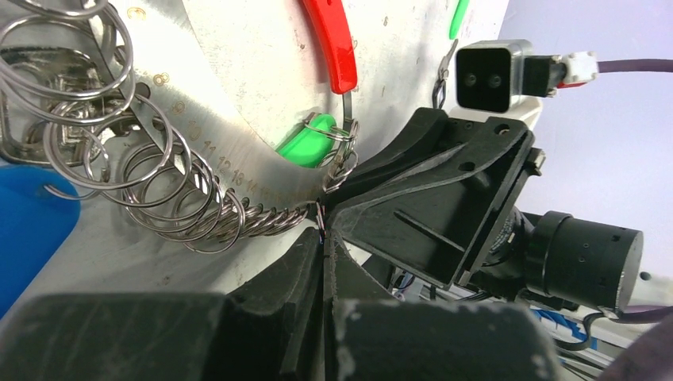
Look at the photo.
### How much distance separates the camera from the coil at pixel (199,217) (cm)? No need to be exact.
11 cm

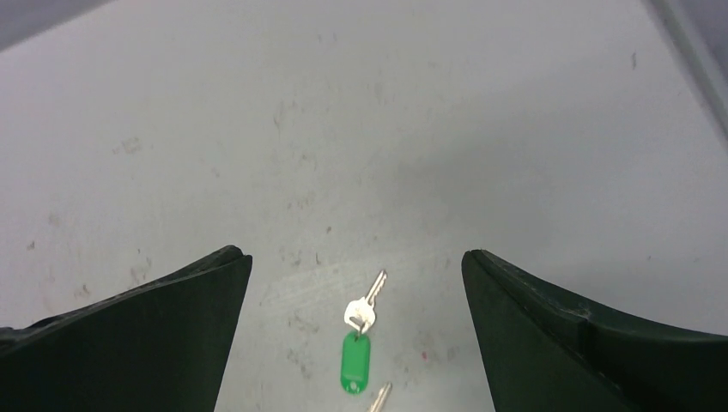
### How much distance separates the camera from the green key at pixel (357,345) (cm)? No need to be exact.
31 cm

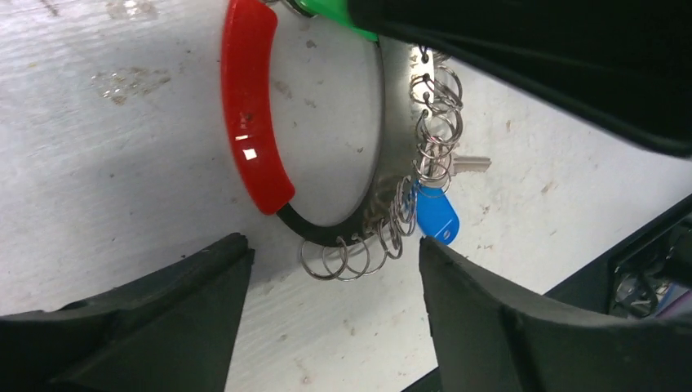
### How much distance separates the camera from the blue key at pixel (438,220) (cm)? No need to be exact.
20 cm

